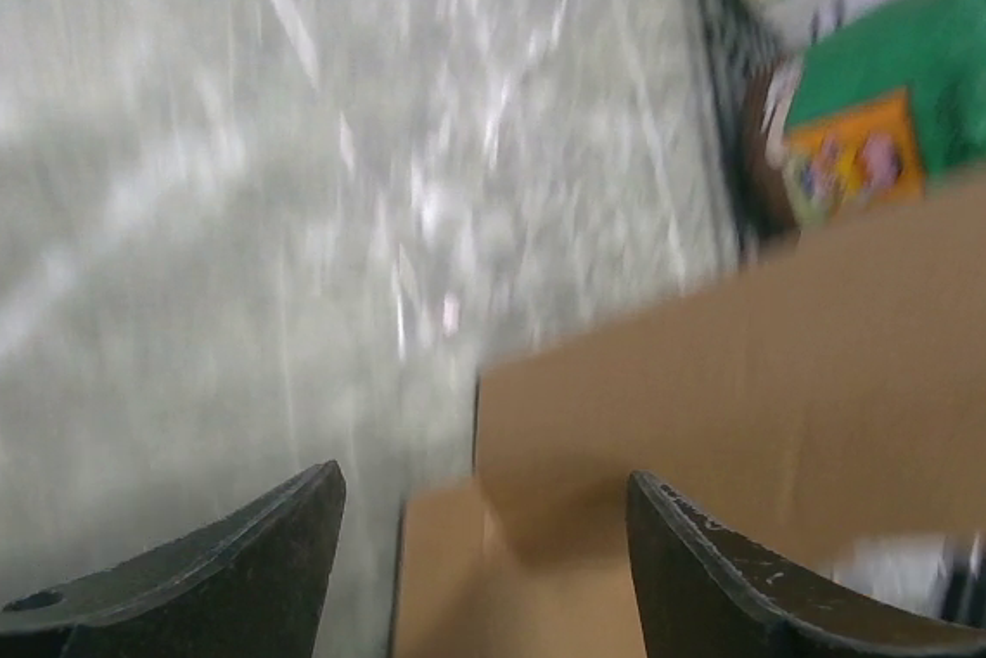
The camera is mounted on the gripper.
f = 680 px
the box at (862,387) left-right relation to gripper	right
